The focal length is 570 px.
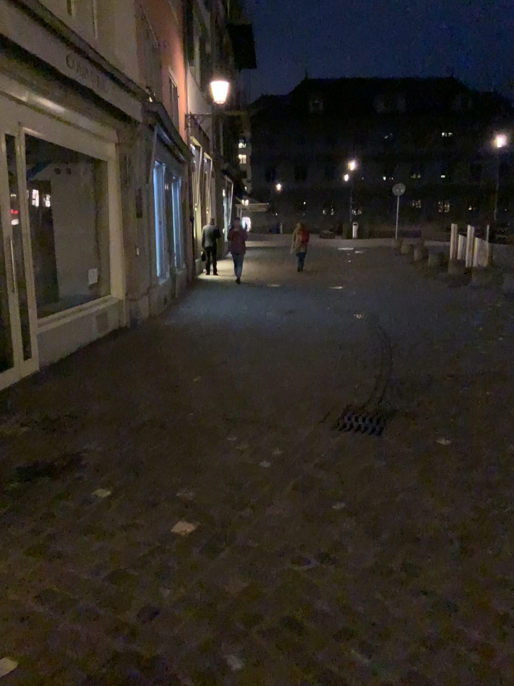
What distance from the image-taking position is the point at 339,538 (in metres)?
2.58

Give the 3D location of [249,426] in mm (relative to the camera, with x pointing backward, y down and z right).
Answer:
(-4156, 662, -51)

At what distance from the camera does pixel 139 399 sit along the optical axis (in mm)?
4746

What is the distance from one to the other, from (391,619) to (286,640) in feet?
1.31

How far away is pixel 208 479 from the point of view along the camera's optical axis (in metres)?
3.21

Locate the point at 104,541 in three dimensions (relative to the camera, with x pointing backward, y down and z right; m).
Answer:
(-2.54, 0.92, -0.68)

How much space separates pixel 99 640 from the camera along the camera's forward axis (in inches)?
74.7

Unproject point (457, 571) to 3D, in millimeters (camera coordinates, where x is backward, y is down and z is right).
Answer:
(-2322, 960, 825)

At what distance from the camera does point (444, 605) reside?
82.5 inches

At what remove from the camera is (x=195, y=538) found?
257cm

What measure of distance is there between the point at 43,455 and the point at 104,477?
57cm

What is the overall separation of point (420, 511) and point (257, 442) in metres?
1.29

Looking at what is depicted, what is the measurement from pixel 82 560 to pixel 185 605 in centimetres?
56

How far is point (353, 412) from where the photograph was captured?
4.51m

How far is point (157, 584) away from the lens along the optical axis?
2.22m

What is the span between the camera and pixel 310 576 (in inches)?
89.6

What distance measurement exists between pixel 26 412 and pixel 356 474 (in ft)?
8.44
